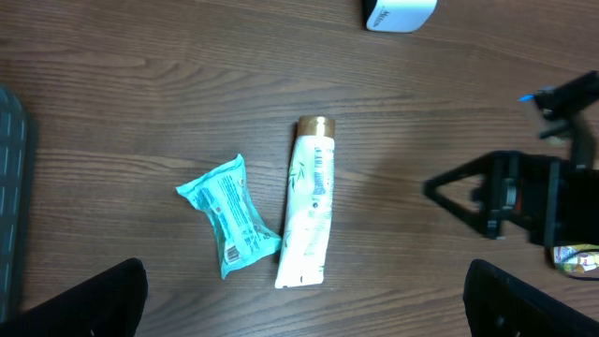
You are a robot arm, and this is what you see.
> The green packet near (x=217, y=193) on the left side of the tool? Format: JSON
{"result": true}
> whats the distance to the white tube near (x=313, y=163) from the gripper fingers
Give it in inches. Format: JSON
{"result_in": 10.8}
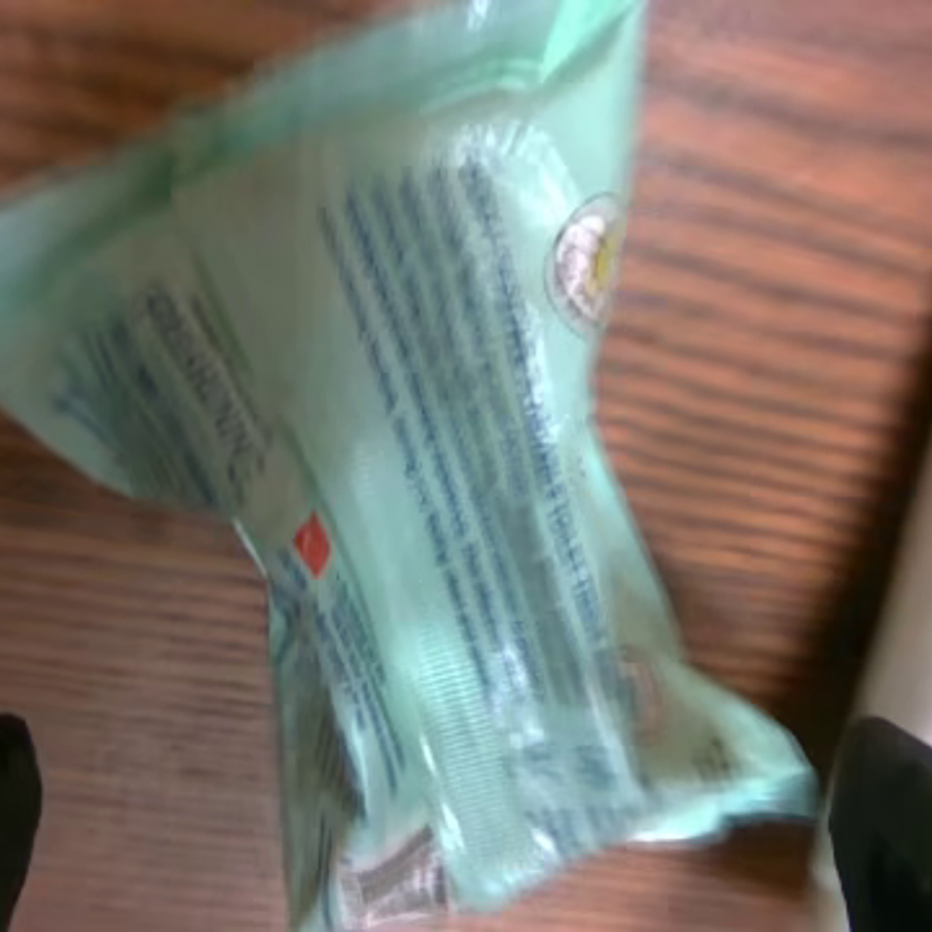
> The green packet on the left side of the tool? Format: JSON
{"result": true}
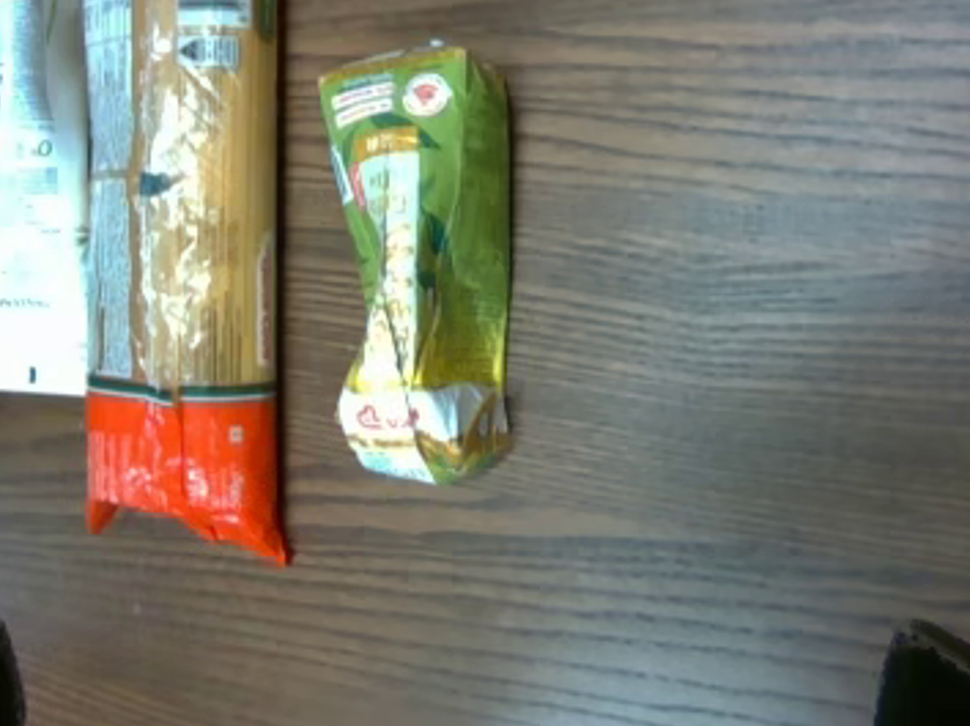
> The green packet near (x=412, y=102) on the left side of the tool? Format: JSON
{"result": true}
